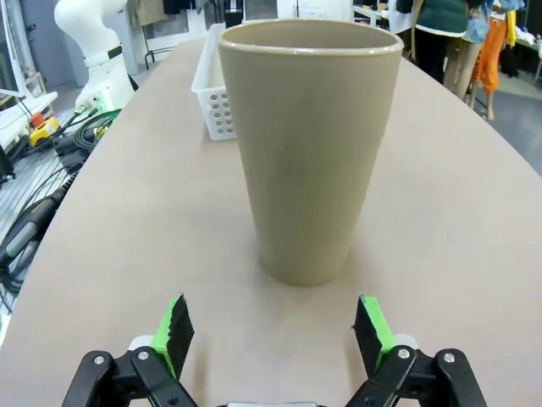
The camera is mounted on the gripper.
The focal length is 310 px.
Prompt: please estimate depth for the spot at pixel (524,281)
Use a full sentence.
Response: The spot at pixel (524,281) has a depth from the camera of 19.5 centimetres.

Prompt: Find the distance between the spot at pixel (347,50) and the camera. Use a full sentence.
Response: The spot at pixel (347,50) is at a depth of 9.7 centimetres.

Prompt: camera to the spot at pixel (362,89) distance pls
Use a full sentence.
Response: The photo places the spot at pixel (362,89) at a depth of 10.9 centimetres.

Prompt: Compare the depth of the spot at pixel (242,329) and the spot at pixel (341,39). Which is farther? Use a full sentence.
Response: Of the two, the spot at pixel (242,329) and the spot at pixel (341,39), the farther is the spot at pixel (242,329).

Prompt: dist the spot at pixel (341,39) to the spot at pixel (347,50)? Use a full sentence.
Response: The segment joining the spot at pixel (341,39) and the spot at pixel (347,50) has a length of 7.4 centimetres.

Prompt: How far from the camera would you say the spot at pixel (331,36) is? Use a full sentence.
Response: The photo places the spot at pixel (331,36) at a depth of 15.7 centimetres.

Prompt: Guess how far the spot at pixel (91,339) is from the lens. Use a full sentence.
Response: The spot at pixel (91,339) appears at a camera distance of 18.2 centimetres.

